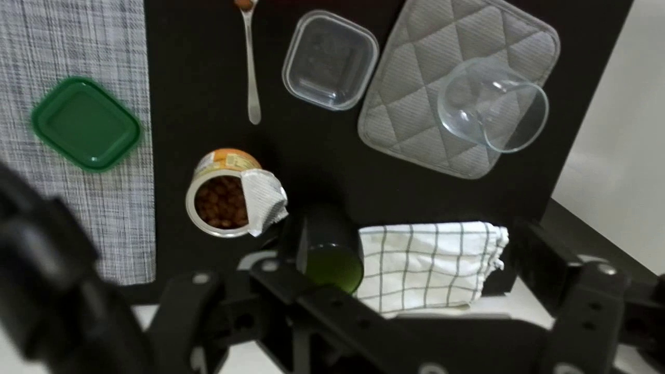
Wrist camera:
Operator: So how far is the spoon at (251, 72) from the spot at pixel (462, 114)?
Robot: About 9.8 inches.
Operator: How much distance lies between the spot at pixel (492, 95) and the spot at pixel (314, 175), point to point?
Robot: About 9.5 inches, straight-line.
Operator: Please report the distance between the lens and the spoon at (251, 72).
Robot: It's roughly 16.4 inches from the lens.
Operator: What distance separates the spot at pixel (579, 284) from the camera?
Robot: 4.0 inches, roughly.
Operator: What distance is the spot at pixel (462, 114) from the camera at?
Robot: That's 18.0 inches.
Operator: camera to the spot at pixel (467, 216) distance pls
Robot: About 22.3 inches from the camera.
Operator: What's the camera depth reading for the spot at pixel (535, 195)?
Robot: Roughly 22.4 inches from the viewpoint.
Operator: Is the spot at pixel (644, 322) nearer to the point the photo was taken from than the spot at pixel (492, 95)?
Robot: yep
